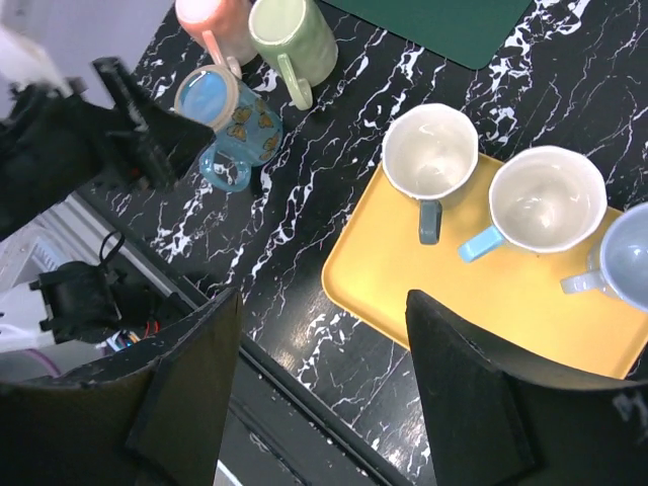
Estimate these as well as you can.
Estimate the distance between the fingertips and the pale green mug seen at (295, 34).
(A) 23cm (B) 38cm
B
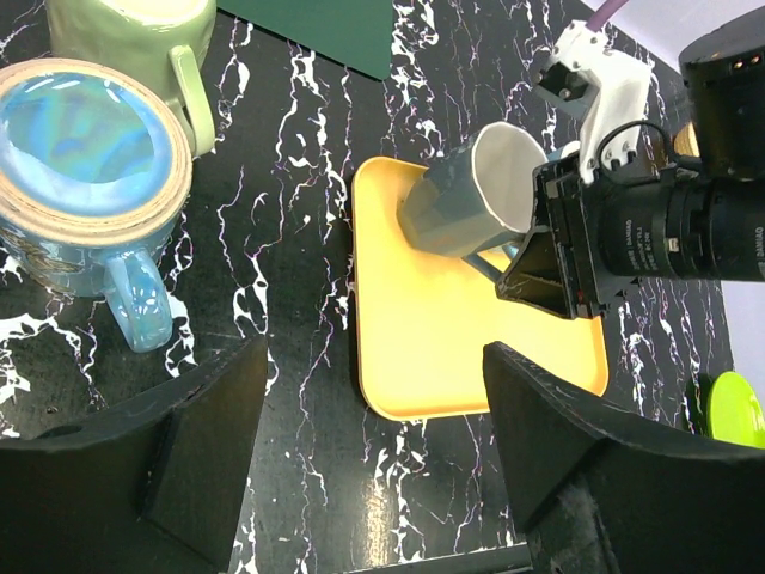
Estimate the distance between the fingertips and the yellow tray seen at (442, 347).
(A) 38cm (B) 26cm (C) 18cm (D) 13cm
B
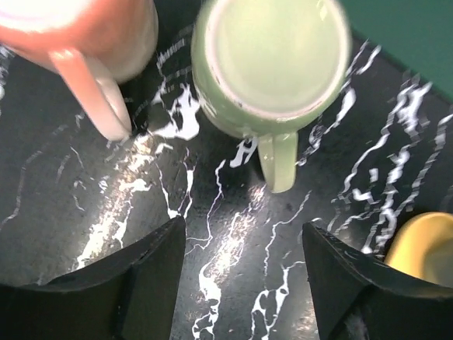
Estimate the distance between the fingertips and the pale green mug seen at (272, 63).
(A) 4cm (B) 8cm (C) 2cm
B
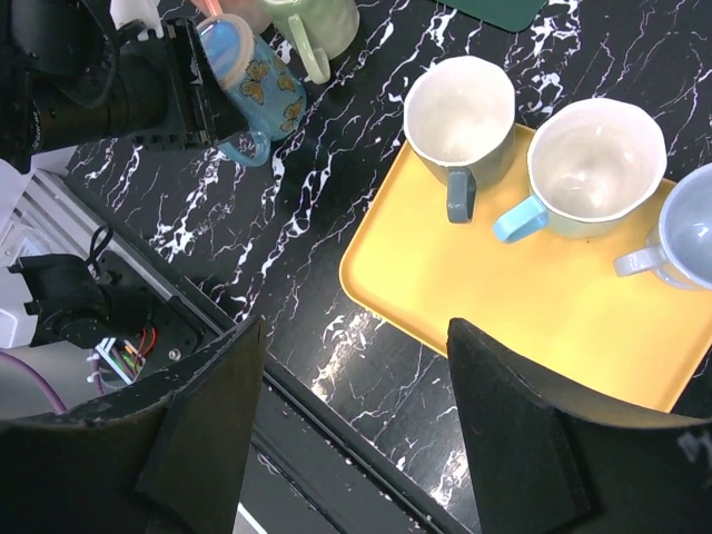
Estimate the distance between the fingertips and the yellow tray seen at (523, 323).
(A) 122cm (B) 59cm (C) 28cm
C
